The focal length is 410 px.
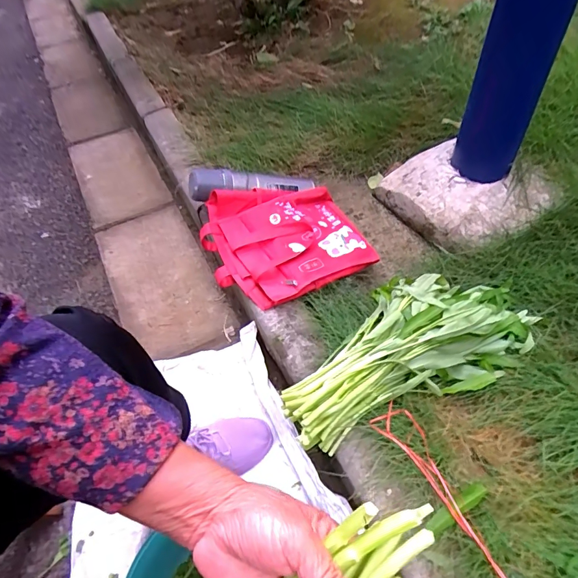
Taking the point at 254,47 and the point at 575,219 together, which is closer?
the point at 575,219

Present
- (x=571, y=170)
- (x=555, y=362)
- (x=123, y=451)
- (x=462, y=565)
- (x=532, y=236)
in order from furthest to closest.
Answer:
(x=571, y=170) > (x=532, y=236) > (x=555, y=362) > (x=462, y=565) > (x=123, y=451)

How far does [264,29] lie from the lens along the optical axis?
59.04 inches

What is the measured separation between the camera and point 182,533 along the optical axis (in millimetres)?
271

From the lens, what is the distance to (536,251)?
76.1 centimetres

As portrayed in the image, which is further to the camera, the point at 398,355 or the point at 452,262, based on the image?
the point at 452,262

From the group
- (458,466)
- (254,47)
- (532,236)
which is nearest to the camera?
(458,466)

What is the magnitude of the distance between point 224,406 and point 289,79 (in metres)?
1.113

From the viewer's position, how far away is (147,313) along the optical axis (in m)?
0.947

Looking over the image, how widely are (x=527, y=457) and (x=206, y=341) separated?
61.2 cm

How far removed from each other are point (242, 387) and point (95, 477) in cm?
54.9

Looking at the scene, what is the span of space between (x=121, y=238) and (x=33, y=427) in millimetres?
945

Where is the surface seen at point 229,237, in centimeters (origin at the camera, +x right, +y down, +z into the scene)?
(-12.0, -10.4, 83.2)

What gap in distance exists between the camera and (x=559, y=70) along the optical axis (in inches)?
42.88

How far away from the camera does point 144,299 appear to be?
0.978 metres

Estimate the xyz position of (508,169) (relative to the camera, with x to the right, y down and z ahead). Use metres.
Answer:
(0.466, -0.255, 0.876)

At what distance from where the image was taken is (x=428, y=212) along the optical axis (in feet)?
2.880

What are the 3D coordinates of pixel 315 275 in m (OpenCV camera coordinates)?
(0.050, -0.025, 0.766)

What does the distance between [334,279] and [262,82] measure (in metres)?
0.937

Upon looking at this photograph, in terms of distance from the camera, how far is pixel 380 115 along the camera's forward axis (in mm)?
1095

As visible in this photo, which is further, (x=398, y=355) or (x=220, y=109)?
(x=220, y=109)

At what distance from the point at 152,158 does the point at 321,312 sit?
38.08 inches

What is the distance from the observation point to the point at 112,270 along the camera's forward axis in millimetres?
1049
